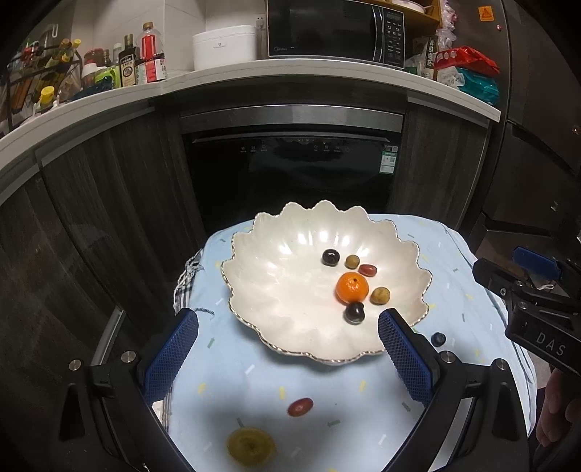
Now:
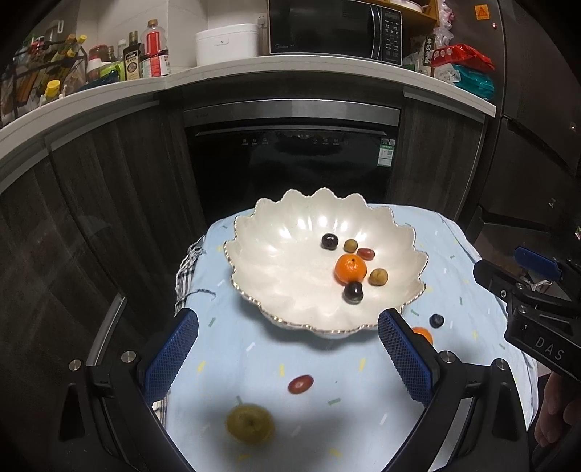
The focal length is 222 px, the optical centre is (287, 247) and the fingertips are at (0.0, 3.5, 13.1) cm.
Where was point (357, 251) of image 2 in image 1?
[358, 267]
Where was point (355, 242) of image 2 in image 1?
[357, 258]
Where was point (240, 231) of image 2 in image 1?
[237, 249]
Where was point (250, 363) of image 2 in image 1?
[249, 385]
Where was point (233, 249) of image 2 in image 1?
[231, 269]
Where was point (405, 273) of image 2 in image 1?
[408, 291]
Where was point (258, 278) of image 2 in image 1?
[257, 298]
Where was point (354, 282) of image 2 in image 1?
[355, 303]
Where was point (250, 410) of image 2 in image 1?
[250, 434]
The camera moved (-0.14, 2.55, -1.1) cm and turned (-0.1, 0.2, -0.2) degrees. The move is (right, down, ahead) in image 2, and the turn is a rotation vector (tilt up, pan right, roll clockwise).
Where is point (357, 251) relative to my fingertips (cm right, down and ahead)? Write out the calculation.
Same point in image 1: (358, 267)
Lens distortion: small
With the camera's turn undone = (358, 267) rotated by (0.1, -0.2, 0.2) degrees = (357, 267)
Shift in y = 267 - 251 = 16 px
Pixels from centre = 267 - 247 = 20 px
Depth = (focal length * move down - pixels from centre * move ahead) / shift = (222 * 2.55 - 20 * (-1.1)) / 16 = (566.1 - (-22)) / 16 = 588.1 / 16 = 36.8 cm
Right of the camera: about 12.0 cm
Down from the camera: about 0.6 cm
Offset = (right, down, depth) - fingertips = (12.0, 0.6, 36.8) - (0.0, 3.5, 13.1) = (12.0, -2.9, 23.7) cm
Would the fingertips close on that exact spot? no
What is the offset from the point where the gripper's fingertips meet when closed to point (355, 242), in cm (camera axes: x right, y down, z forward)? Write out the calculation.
Same point in image 1: (357, 258)
Lens distortion: small
With the camera's turn undone = (357, 258) rotated by (0.1, -0.2, 0.2) degrees = (356, 258)
Shift in y = 258 - 242 = 16 px
Pixels from centre = 258 - 247 = 11 px
Depth = (focal length * move down - pixels from centre * move ahead) / shift = (222 * 2.55 - 11 * (-1.1)) / 16 = (566.1 - (-12.1)) / 16 = 578.2 / 16 = 36.1 cm
Right of the camera: about 11.4 cm
Down from the camera: about -0.9 cm
Offset = (right, down, depth) - fingertips = (11.4, -0.9, 36.1) - (0.0, 3.5, 13.1) = (11.4, -4.4, 23.0) cm
Would the fingertips close on that exact spot? no
